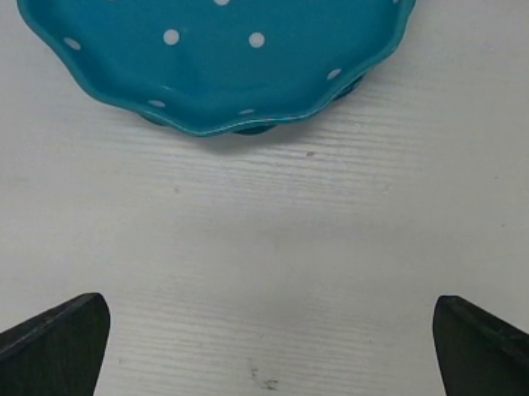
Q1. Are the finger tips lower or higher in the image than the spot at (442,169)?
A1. Lower

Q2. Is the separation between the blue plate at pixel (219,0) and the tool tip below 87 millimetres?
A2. No

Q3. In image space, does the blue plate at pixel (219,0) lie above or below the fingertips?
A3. Above

